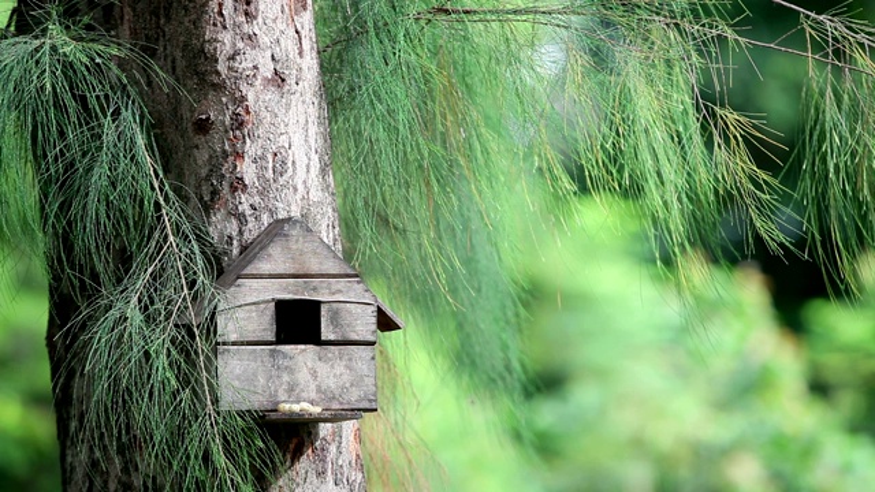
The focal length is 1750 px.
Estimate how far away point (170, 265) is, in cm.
193.4
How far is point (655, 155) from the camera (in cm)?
218.2
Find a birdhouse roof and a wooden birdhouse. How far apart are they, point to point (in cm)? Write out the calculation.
Birdhouse roof: pixel (297, 263), depth ≈ 195.1 cm
Wooden birdhouse: pixel (297, 331), depth ≈ 205.8 cm
Gap in the image plane ≈ 8.2 cm
Depth gap = 205.8 - 195.1 = 10.7 cm
Straight-line distance = √(gap in the image plane² + depth gap²) = √(8.2² + 10.7²) = 13.5 cm
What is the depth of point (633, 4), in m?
2.151
